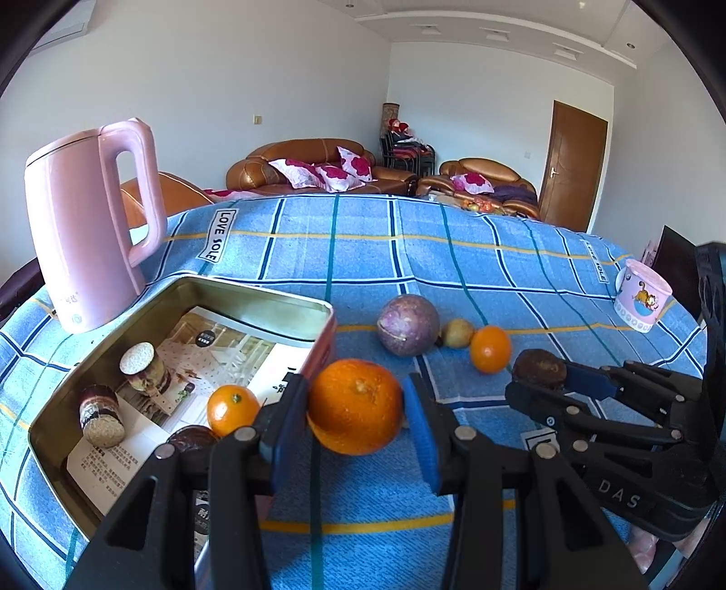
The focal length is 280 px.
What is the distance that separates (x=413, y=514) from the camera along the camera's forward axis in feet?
0.376

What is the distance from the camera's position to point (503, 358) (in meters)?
0.189

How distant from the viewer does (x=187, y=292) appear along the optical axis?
0.216 meters

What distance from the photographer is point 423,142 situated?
3580 millimetres

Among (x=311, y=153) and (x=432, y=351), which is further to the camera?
(x=311, y=153)

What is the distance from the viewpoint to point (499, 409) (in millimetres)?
170

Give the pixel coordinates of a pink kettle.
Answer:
(90,227)

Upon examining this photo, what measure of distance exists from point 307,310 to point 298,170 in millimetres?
2151

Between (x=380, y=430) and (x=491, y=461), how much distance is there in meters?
0.053

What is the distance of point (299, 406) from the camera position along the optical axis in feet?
0.331

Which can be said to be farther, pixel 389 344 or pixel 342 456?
pixel 389 344

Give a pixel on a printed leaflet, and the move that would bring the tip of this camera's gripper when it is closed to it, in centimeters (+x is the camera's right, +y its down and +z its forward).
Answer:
(218, 362), offset (-10.5, 0.5, 6.2)

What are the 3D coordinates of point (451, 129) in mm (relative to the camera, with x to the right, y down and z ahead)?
(1429, -2683, 3290)

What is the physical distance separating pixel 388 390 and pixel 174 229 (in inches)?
15.07

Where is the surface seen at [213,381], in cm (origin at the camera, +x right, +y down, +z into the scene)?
(-10.3, 5.1, 17.8)

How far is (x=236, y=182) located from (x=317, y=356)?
7.811 ft

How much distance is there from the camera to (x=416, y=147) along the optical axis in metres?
3.251

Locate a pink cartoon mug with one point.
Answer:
[642,294]

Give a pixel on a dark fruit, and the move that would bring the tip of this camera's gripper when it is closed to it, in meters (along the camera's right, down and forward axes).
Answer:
(193, 437), offset (-0.082, 0.030, -0.018)

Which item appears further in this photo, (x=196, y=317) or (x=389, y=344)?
(x=196, y=317)

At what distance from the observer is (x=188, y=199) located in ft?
2.823

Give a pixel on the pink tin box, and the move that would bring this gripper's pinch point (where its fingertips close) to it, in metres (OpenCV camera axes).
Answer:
[253, 299], offset (-0.078, -0.043, 0.075)
